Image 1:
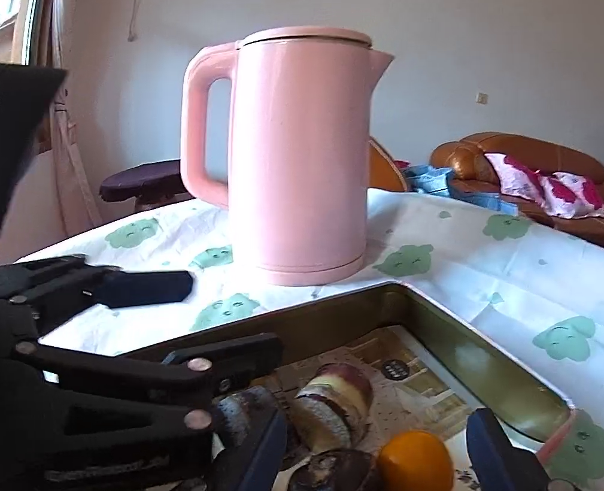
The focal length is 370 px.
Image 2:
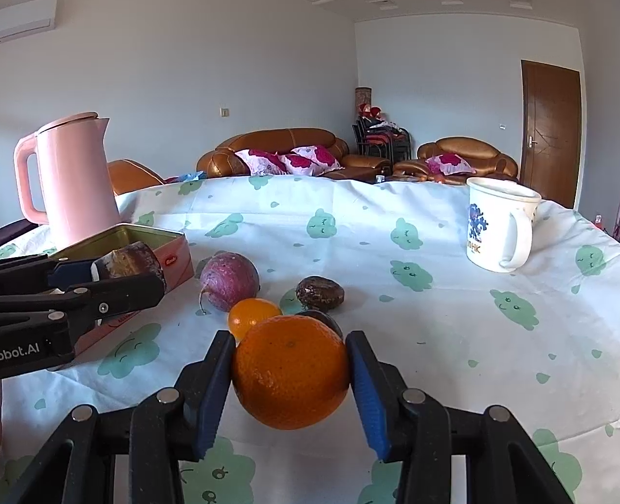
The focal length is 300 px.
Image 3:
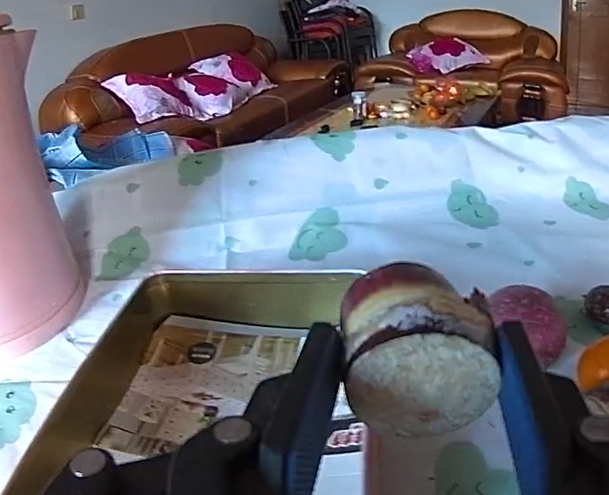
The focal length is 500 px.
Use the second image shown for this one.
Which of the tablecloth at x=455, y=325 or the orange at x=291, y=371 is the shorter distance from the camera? orange
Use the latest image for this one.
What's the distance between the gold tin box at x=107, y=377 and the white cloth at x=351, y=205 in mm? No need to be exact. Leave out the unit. 268
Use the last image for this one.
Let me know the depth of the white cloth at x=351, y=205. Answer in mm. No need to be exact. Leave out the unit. 447
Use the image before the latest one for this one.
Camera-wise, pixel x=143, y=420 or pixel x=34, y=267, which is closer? pixel x=143, y=420
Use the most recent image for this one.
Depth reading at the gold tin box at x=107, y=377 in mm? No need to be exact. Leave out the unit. 258
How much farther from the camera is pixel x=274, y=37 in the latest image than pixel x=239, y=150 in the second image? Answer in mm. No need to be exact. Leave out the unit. 1601
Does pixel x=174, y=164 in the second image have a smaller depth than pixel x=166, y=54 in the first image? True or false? false
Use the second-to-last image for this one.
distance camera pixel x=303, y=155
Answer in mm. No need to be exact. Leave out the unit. 2984
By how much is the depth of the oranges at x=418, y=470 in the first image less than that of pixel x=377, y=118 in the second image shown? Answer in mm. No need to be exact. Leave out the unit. 3880
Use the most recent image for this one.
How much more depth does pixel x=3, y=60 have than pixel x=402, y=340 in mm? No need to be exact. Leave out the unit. 179
